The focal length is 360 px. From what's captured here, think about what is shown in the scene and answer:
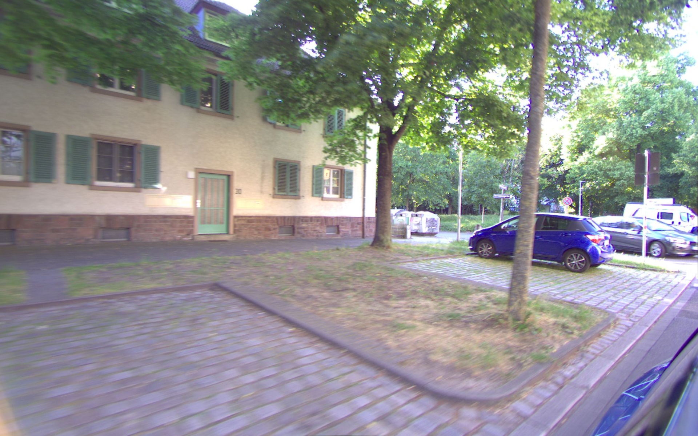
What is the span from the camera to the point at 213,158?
1310cm

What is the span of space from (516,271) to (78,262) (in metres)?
9.89

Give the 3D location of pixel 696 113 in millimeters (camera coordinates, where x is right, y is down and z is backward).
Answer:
(32715, -8940, -33509)

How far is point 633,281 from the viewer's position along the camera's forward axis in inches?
324

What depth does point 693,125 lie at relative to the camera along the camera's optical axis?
31.9m

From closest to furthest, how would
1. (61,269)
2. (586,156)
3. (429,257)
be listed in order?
(61,269) < (429,257) < (586,156)

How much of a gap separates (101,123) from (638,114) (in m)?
41.2

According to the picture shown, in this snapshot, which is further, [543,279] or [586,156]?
[586,156]

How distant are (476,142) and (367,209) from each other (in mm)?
7078

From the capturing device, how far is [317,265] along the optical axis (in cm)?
843

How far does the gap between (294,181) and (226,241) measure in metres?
4.04

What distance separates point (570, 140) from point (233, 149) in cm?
3736

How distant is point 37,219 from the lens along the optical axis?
9.85 metres

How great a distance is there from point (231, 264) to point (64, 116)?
697 cm

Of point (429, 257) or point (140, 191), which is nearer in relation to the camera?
point (429, 257)

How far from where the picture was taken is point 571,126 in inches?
1525

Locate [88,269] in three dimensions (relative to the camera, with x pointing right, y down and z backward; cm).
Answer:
(-488, 102, -688)

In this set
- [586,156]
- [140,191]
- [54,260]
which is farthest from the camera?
[586,156]

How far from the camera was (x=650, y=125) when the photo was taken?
3222cm

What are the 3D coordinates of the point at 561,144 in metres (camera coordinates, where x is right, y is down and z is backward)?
(24.96, -7.66, -41.57)

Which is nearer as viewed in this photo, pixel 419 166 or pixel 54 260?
pixel 54 260

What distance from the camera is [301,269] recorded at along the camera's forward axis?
7.77 meters

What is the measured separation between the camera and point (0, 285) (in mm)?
5411
